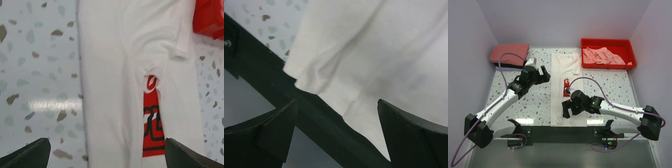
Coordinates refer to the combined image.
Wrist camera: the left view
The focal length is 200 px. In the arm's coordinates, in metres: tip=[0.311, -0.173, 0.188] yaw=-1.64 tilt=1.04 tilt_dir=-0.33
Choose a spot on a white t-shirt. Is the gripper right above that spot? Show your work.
White t-shirt: pixel (108, 113)
Where the gripper would land: (64, 140)
Gap right in the image ~ 0.073 m
Gap up in the image ~ 0.045 m
Image right, in the arm's axes = (cos(yaw), sin(yaw)) = (cos(-1.64), sin(-1.64)) = (-0.069, -0.998)
Image up, in the arm's axes = (-sin(yaw), cos(yaw)) = (0.998, -0.069)
Move = gap right * image right + gap up * image up = 0.073 * (-0.069, -0.998) + 0.045 * (0.998, -0.069) = (0.040, -0.076) m
Goal = tip + move = (0.311, -0.173) + (0.040, -0.076) = (0.351, -0.249) m
Length of the move = sqrt(0.040**2 + (-0.076)**2) = 0.086 m
Lined up (within 0.02 m)? 0.086 >= 0.02, so no
